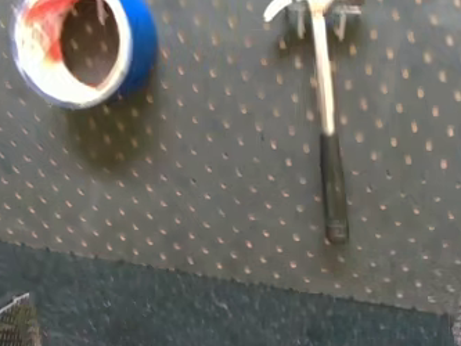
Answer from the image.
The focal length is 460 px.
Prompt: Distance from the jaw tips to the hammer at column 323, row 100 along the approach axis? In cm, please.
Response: 23.6 cm

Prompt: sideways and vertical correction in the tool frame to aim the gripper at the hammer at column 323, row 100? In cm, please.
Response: 5.0 cm right / 4.4 cm down

